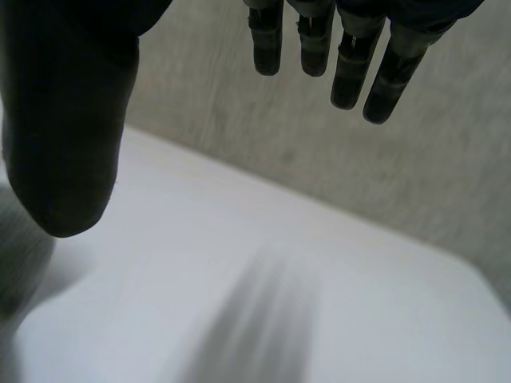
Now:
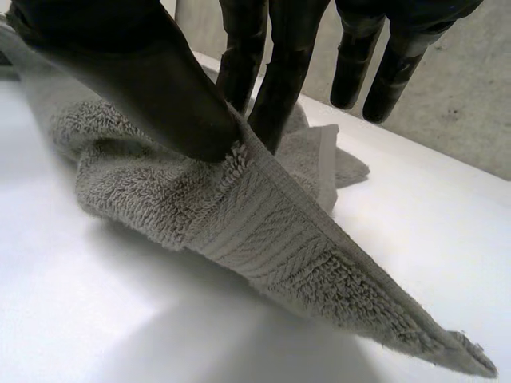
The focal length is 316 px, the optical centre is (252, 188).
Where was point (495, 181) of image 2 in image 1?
[323, 210]
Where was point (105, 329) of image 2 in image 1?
out of view
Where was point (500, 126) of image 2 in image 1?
[321, 165]
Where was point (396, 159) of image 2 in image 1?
[245, 202]
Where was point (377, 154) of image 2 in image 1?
[229, 200]
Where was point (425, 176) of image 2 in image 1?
[269, 216]
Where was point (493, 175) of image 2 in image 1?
[322, 204]
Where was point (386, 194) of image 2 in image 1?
[234, 242]
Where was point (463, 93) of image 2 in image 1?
[293, 140]
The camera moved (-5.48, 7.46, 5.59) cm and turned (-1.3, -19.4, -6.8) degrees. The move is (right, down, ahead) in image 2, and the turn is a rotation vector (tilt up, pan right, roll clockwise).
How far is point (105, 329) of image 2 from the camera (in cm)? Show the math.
In image 1: out of view, so can't triangulate
Depth ≈ 20.1 cm
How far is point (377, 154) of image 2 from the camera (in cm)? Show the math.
In image 1: (229, 200)
Lens distortion: small
With the camera's turn undone = (229, 200) rotated by (1.3, 19.4, 6.8) degrees = (337, 197)
Disparity in y = 197 − 154 = 43 px
Pixels from centre = 197 − 188 = 9 px
Depth = (focal length × move down − pixels from centre × move ahead) / disparity = (316 × 7.46 − 9 × 5.59) / 43 = (2357.36 − 50.31) / 43 = 2307.05 / 43 = 53.7 cm
